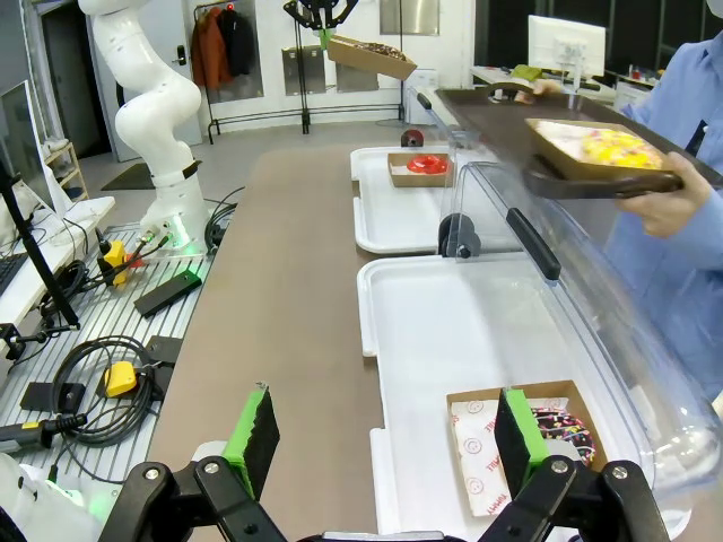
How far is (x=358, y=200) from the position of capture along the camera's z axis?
750 millimetres

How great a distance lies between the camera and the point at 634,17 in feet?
10.482

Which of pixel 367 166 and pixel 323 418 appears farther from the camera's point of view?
pixel 367 166

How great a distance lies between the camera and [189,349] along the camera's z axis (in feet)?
1.647

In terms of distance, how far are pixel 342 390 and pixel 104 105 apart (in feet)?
14.795

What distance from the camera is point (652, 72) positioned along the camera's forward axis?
11.809 feet

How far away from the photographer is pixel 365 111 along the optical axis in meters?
4.169

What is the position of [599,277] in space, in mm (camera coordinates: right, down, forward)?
(186, -3, 285)

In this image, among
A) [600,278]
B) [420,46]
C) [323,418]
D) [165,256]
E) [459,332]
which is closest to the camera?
[600,278]

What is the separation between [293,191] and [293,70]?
3.619 m

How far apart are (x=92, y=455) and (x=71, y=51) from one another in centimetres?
542.0

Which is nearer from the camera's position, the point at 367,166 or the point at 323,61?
the point at 367,166

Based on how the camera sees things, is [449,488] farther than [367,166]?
No

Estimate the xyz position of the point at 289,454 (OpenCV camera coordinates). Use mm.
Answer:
(-73, 176, 385)

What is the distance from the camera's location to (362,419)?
41.7 cm

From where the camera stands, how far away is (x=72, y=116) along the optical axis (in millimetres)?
3869

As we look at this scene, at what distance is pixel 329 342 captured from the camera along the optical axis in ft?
1.660

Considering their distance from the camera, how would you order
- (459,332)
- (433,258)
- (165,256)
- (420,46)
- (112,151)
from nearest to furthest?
(459,332) → (433,258) → (165,256) → (420,46) → (112,151)

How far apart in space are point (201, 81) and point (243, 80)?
0.449m

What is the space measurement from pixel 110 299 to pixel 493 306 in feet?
2.654

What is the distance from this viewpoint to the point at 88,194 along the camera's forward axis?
3191 millimetres

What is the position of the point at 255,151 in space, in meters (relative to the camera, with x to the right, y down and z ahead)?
(-0.987, -1.191, 3.583)

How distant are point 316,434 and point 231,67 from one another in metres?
4.241
